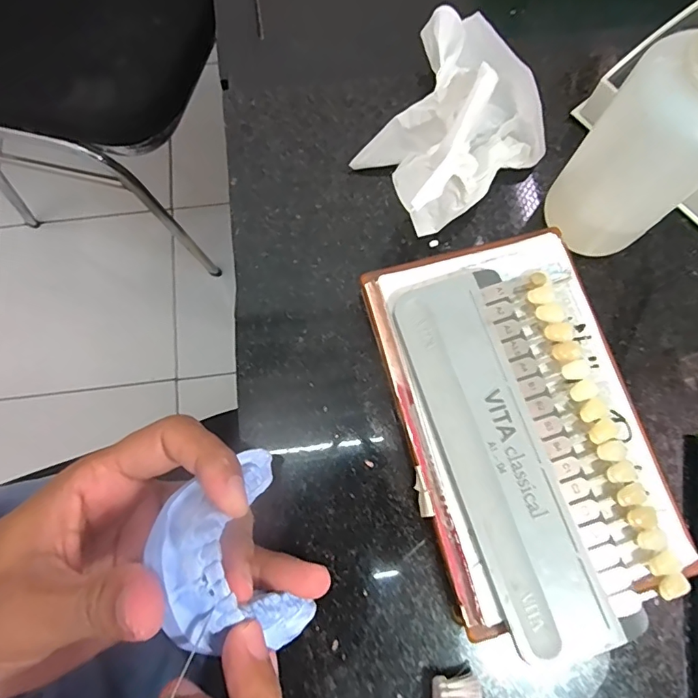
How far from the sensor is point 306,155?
9.90 inches

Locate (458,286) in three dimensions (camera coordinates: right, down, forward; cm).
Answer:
(4.6, -2.6, 20.0)

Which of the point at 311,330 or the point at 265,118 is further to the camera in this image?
the point at 265,118

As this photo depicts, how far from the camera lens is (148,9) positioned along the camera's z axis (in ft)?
2.126

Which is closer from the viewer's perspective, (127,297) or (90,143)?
(90,143)

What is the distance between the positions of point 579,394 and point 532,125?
0.454ft

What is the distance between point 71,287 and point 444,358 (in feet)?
3.999

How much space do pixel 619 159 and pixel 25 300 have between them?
130.3cm

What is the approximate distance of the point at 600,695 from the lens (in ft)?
0.606

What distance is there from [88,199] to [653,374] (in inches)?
48.00

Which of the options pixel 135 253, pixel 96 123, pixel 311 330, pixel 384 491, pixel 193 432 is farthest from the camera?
pixel 135 253

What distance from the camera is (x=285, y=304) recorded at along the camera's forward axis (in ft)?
0.753

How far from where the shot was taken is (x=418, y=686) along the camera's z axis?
7.34 inches

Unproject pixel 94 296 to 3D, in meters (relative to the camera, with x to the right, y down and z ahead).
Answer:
(-0.631, -0.131, 1.184)

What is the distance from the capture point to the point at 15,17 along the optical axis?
677 mm

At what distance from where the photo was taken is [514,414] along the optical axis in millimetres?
187

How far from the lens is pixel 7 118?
0.662 metres

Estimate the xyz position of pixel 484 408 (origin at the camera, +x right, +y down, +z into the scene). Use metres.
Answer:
(0.054, 0.024, 0.188)

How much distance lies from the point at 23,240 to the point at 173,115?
67.8 centimetres

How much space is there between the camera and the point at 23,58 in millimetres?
659

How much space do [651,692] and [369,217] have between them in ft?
0.773

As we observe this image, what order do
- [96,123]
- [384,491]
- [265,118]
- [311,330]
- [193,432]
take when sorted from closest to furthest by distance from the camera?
[193,432] → [384,491] → [311,330] → [265,118] → [96,123]

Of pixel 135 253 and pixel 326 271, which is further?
pixel 135 253
